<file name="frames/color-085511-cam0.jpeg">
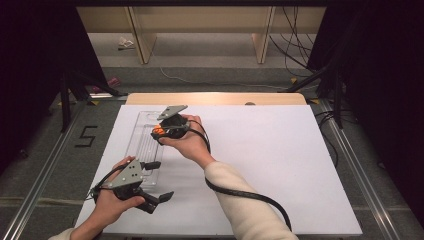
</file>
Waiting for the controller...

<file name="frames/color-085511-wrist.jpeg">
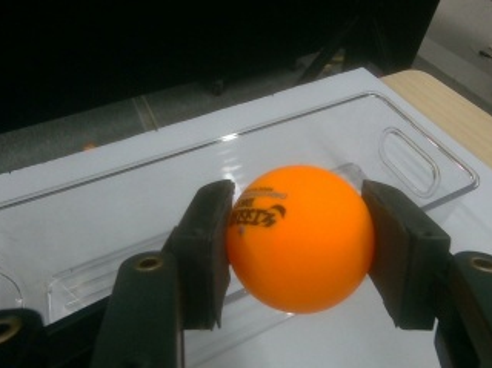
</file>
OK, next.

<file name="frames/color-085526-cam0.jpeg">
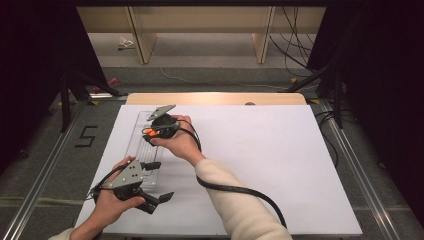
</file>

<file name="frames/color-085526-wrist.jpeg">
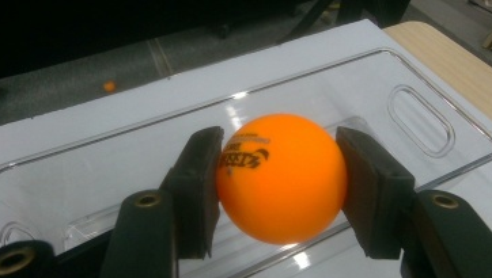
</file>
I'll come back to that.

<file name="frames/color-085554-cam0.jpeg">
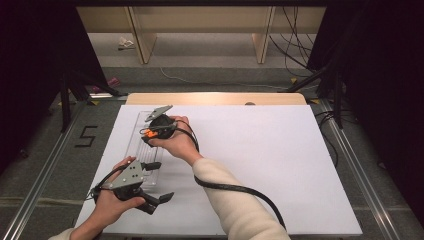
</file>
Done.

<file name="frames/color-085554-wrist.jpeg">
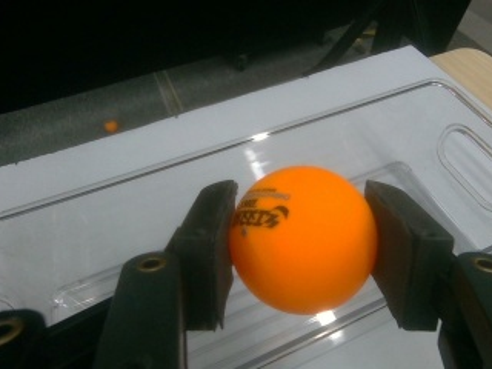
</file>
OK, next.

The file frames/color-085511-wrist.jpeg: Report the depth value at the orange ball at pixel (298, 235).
approx. 6.6 centimeters
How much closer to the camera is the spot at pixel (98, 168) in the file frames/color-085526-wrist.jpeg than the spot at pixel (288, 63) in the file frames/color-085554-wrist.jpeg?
124.3 centimeters
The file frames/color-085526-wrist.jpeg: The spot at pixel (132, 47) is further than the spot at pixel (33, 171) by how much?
approx. 119.8 centimeters
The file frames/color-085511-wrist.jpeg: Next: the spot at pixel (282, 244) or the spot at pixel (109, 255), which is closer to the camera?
the spot at pixel (282, 244)
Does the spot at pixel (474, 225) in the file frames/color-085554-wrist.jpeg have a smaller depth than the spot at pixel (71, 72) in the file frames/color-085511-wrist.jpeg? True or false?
true
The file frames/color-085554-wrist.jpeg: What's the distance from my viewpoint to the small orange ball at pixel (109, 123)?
approx. 126.1 centimeters
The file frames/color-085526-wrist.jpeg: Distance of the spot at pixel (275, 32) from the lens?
approx. 144.8 centimeters
